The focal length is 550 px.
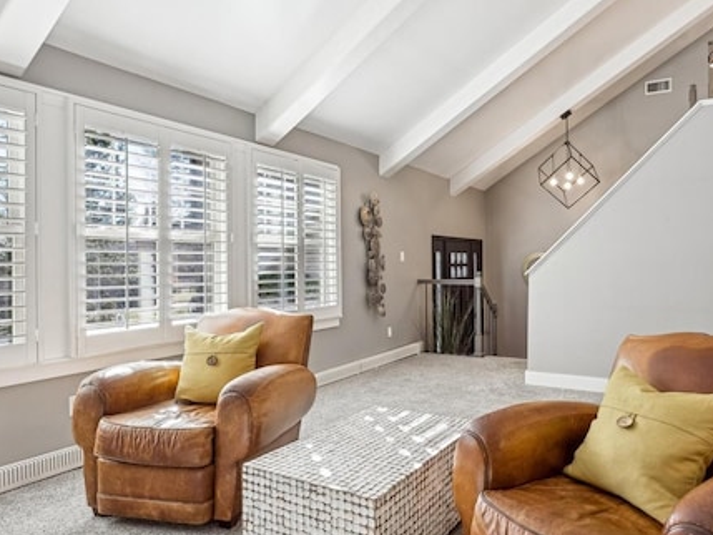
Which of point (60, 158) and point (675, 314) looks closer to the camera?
point (60, 158)

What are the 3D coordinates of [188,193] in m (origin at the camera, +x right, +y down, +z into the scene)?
(-1.15, -0.52, 3.96)

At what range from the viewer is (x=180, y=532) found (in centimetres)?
242

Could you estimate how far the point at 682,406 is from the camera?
1503mm

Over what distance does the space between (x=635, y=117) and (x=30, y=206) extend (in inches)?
277

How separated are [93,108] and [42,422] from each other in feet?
5.92

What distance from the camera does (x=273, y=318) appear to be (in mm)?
3168

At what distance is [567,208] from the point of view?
25.2ft

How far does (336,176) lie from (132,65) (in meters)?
2.18

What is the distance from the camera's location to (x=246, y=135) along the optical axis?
454 centimetres

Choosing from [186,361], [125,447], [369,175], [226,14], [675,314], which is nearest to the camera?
[125,447]

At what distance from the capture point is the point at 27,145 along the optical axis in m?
3.11

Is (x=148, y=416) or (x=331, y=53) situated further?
(x=331, y=53)

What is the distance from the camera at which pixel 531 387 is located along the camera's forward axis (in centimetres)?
472

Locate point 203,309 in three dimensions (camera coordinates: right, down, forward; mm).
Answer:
(-1077, 301, 4077)

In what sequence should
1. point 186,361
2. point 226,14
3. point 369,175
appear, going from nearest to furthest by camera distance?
point 186,361
point 226,14
point 369,175

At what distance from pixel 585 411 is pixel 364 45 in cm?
293

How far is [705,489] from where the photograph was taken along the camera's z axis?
121cm

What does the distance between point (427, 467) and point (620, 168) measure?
6.57 meters

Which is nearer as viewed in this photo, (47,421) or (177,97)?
(47,421)

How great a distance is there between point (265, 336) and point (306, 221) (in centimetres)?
215

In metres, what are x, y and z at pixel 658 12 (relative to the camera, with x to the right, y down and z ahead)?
(3.15, -2.66, 5.34)

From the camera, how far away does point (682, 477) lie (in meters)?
1.42
